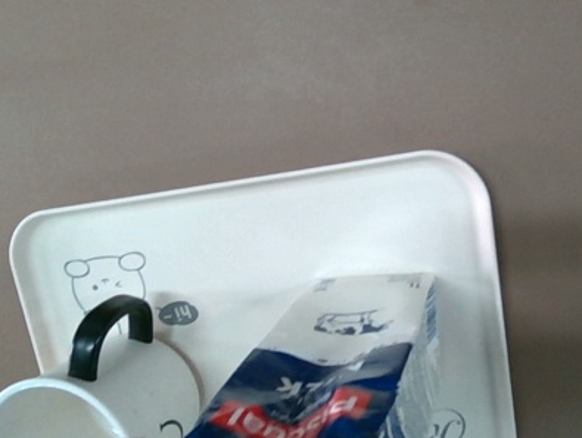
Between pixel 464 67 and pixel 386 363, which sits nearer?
pixel 386 363

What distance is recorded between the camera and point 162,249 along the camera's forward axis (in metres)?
0.372

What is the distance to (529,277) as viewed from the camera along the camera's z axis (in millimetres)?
309

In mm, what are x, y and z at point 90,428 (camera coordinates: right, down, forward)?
(-129, 136, 378)

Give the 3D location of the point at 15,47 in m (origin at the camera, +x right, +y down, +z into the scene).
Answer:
(-0.170, -0.106, 0.381)

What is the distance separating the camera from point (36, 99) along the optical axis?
0.383m

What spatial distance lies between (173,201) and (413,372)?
19.5cm

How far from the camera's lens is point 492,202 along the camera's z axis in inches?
12.17

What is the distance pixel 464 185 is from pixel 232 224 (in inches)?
5.57

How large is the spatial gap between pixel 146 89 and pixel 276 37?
0.284ft

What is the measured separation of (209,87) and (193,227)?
0.085m

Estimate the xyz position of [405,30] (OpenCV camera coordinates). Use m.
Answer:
(0.063, -0.102, 0.309)

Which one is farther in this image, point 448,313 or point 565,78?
point 448,313

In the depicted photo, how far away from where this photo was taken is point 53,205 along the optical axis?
15.42 inches

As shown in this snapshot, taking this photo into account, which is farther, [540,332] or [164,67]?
[164,67]

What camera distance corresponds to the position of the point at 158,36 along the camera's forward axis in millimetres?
352

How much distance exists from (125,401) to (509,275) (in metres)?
0.223

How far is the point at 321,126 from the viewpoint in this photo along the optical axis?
331 millimetres

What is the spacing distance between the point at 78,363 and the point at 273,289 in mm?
115

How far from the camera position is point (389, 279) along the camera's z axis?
318 millimetres

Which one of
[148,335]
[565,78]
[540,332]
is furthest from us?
[148,335]

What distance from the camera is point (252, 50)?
33.6cm

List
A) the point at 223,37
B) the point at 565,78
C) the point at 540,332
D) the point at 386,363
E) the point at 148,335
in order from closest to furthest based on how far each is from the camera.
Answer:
the point at 386,363, the point at 565,78, the point at 540,332, the point at 223,37, the point at 148,335
